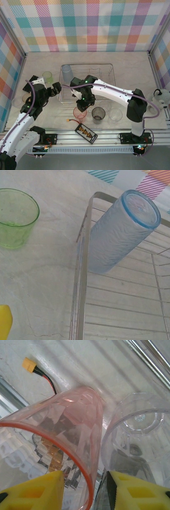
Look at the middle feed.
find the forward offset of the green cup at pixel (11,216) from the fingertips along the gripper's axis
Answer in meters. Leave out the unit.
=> 0.225
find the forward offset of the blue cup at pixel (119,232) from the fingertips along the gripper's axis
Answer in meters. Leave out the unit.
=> 0.143
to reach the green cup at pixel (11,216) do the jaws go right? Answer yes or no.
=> no
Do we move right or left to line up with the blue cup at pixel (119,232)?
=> right
